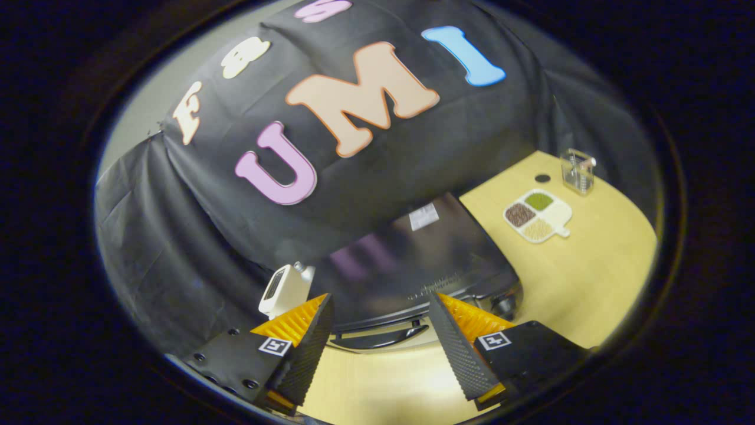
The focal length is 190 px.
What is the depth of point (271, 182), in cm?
59.5
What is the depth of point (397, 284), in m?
0.234
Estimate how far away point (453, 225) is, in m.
0.264
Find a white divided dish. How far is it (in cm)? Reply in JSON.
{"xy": [538, 215], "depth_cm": 36.5}
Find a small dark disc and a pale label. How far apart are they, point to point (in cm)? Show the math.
Small dark disc: at (542, 177), depth ≈ 44.9 cm
Pale label: at (424, 216), depth ≈ 32.3 cm
Offset in the image plane ≈ 46.9 cm
Depth offset = 44.9 − 32.3 = 12.6 cm
Total distance = √(offset in the image plane² + depth offset²) = √(46.9² + 12.6²) = 48.6 cm
